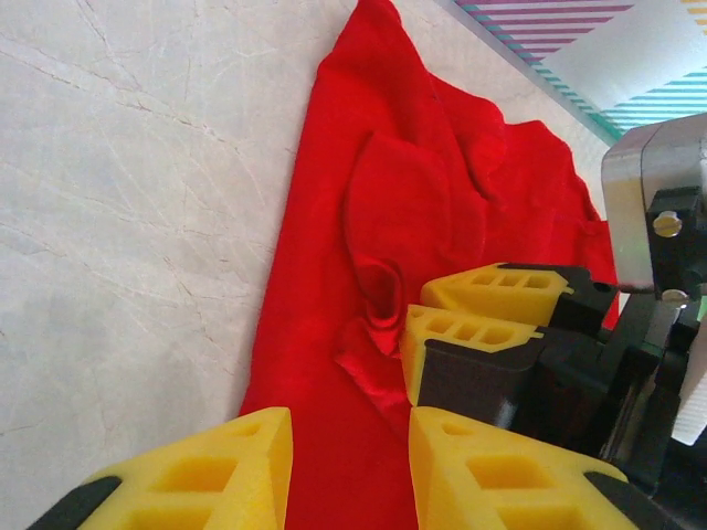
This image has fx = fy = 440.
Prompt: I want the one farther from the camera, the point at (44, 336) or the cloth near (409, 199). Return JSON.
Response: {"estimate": "cloth near (409, 199)"}

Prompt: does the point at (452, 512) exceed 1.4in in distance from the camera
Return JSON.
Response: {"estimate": true}

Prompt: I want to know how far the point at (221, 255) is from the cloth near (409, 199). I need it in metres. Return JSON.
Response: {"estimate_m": 0.094}

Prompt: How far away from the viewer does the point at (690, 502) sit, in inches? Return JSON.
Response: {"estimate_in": 4.7}

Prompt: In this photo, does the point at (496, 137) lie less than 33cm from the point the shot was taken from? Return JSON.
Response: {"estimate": true}

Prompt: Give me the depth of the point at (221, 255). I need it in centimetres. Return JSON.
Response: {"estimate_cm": 16.7}

